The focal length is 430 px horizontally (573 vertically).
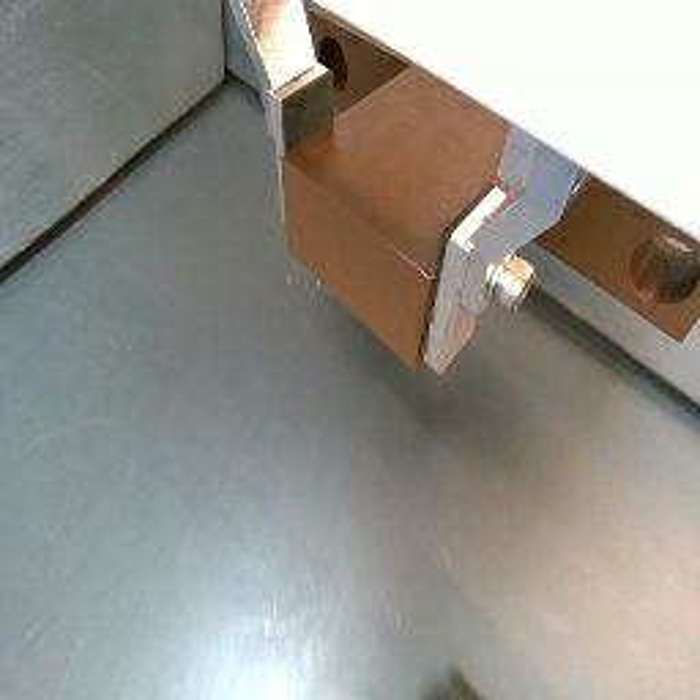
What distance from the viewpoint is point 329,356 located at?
8.69 inches

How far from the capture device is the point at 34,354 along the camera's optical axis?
22.4 cm

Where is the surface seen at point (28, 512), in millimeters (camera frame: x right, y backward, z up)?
(-141, -190, -54)

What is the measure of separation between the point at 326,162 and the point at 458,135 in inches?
1.99

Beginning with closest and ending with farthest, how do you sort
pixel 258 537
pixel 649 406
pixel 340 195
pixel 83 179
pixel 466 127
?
1. pixel 340 195
2. pixel 466 127
3. pixel 258 537
4. pixel 649 406
5. pixel 83 179

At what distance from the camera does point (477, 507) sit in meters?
0.188

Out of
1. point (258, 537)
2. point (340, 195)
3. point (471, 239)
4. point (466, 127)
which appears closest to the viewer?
point (471, 239)

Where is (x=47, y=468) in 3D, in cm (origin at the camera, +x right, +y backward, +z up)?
(-13.8, -19.8, -4.1)

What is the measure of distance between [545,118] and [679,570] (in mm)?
181

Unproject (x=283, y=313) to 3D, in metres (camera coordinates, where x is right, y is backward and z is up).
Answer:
(-0.032, -0.232, 0.016)

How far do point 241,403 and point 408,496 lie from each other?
87 mm

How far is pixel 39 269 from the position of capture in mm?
248

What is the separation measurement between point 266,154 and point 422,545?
20.8 cm

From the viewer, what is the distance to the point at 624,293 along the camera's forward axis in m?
0.161

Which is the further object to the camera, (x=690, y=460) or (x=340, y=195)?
(x=690, y=460)

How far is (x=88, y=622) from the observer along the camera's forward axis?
0.172 metres

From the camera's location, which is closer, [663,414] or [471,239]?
[471,239]

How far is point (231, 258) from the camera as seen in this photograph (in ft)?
0.815

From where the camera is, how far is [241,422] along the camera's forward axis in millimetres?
207

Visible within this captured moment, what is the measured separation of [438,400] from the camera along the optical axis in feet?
0.688

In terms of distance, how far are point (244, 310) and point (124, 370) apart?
65 millimetres

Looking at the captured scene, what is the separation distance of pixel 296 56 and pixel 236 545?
5.76 inches

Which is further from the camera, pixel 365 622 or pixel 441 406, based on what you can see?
pixel 441 406
